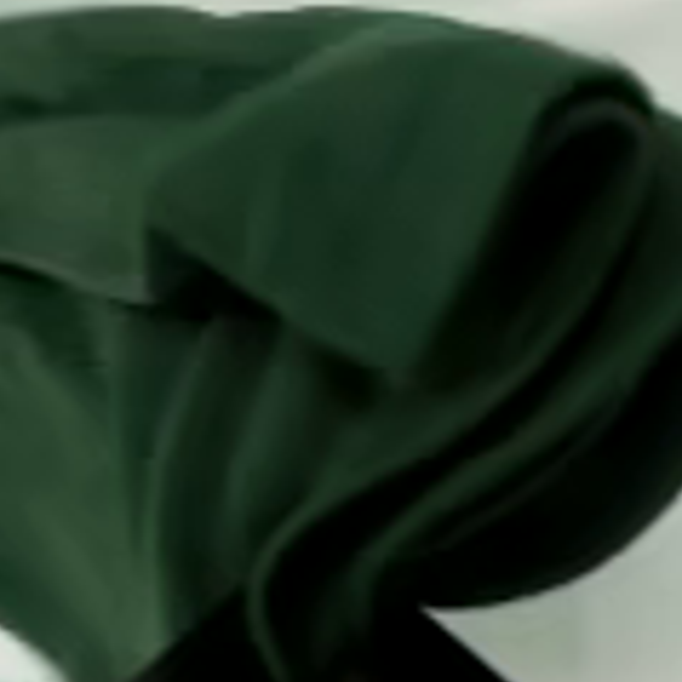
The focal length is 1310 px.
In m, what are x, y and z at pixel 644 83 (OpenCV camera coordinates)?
(0.051, -0.043, 0.222)

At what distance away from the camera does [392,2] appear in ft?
0.846

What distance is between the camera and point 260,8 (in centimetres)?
28.1

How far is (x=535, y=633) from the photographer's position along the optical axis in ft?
0.891

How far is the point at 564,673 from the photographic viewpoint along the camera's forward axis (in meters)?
0.269

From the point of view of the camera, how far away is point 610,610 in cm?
25.8

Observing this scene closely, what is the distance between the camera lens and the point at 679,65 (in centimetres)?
21.8

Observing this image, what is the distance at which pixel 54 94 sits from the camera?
0.299m

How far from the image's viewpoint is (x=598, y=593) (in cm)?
25.8

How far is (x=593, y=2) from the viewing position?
228mm
